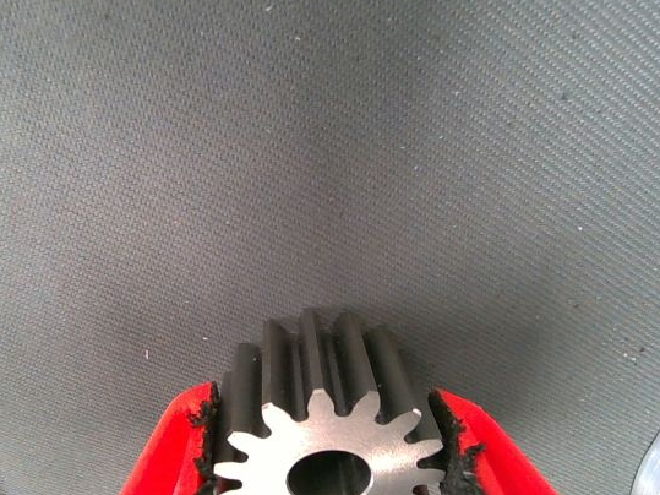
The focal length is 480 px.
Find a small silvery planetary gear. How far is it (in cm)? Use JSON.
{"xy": [328, 438], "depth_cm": 7.5}
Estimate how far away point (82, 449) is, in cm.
10.9
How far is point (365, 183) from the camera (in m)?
0.081
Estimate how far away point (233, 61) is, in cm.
7.1
